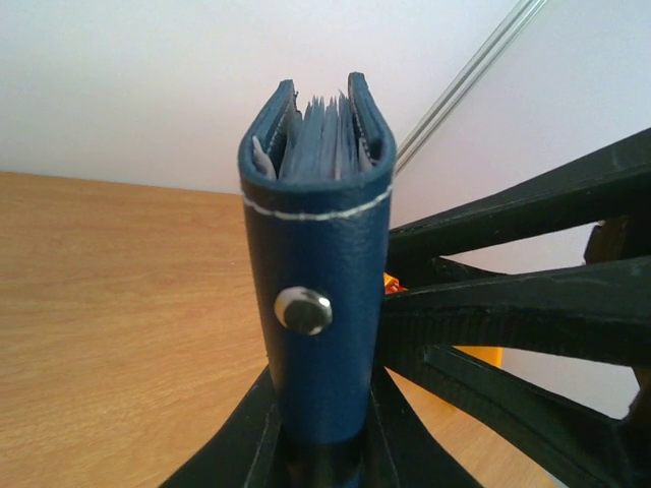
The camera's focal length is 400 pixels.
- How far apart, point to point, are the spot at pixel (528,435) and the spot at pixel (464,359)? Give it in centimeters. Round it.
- 2cm
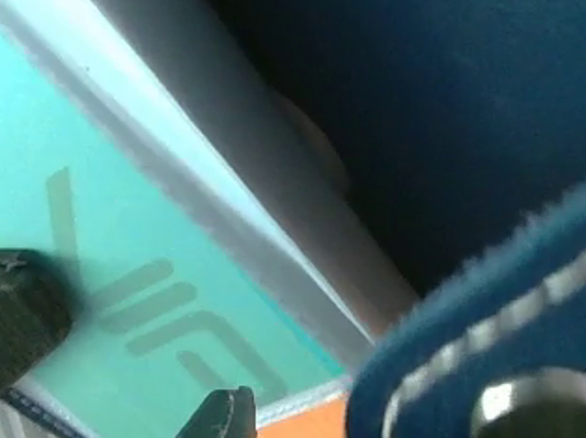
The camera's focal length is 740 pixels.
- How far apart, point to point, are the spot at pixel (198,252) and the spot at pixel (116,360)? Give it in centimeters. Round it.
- 3cm
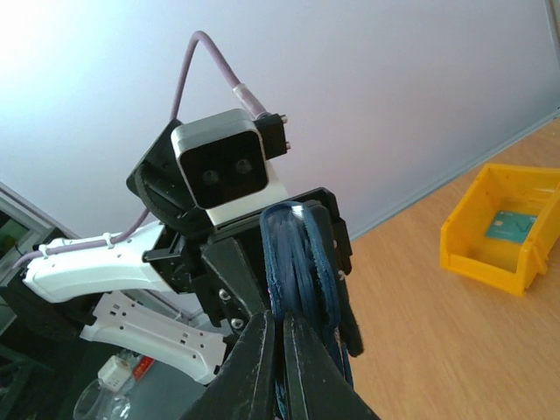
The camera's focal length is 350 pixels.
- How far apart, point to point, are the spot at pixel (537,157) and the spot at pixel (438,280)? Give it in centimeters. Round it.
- 28cm
